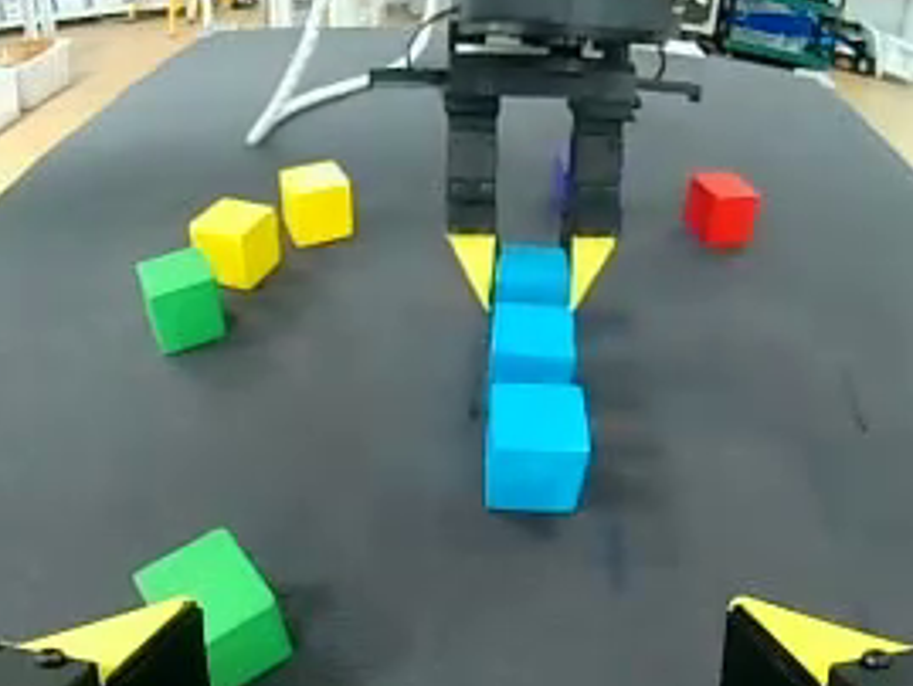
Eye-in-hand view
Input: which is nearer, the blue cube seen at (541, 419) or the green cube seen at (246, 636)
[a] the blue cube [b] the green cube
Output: b
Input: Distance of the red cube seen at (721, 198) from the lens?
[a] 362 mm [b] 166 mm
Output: a
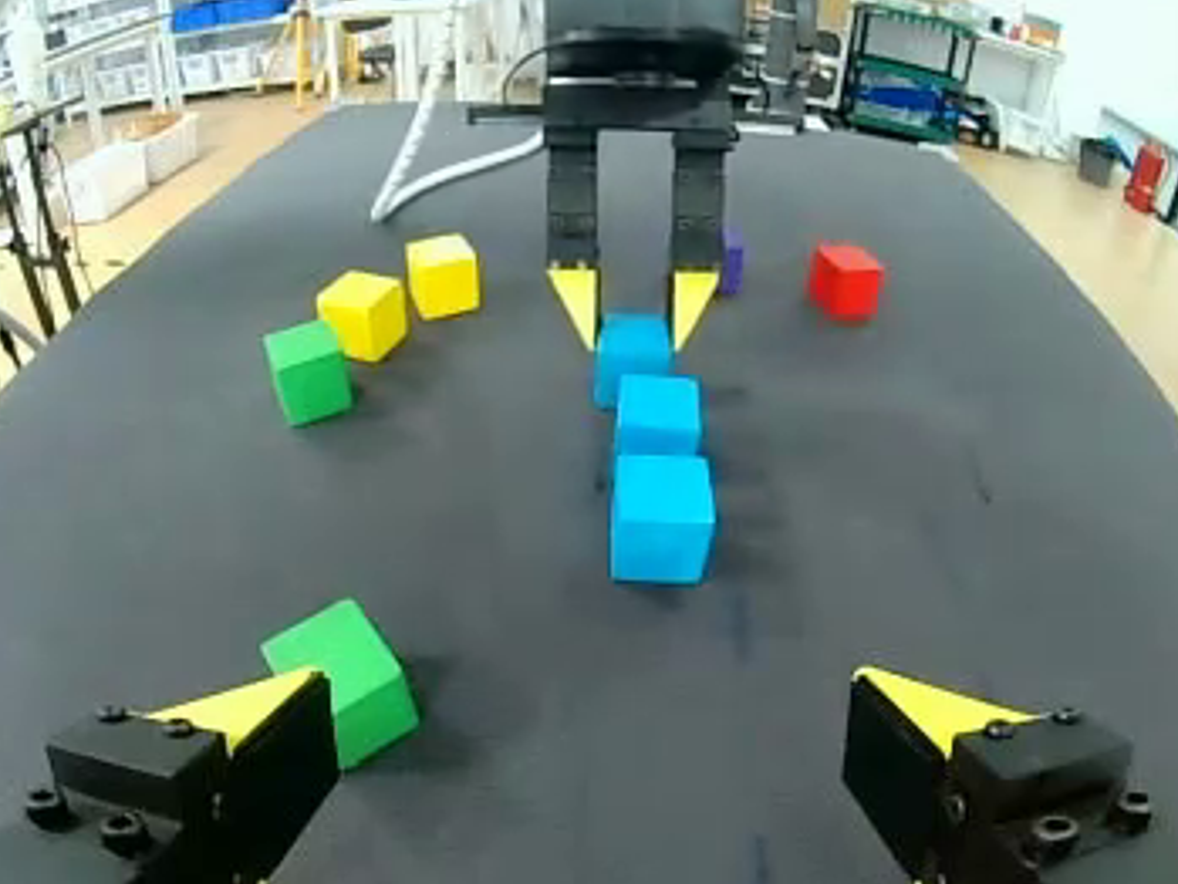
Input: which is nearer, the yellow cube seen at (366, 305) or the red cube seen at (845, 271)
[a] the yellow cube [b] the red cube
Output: a
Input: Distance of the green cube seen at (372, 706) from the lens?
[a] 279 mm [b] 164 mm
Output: b
